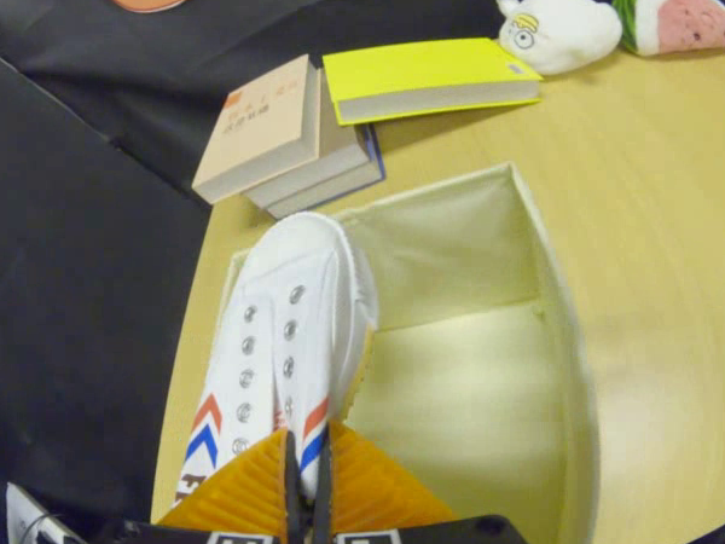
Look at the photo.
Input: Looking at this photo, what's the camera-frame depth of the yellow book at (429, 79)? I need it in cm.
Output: 41.2 centimetres
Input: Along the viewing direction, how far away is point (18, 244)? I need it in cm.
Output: 54.2 centimetres
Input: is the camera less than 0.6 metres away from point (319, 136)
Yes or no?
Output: yes
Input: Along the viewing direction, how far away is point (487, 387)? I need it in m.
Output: 0.301 metres
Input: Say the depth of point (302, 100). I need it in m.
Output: 0.419 metres
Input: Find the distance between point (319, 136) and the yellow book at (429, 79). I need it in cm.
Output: 16.3 centimetres
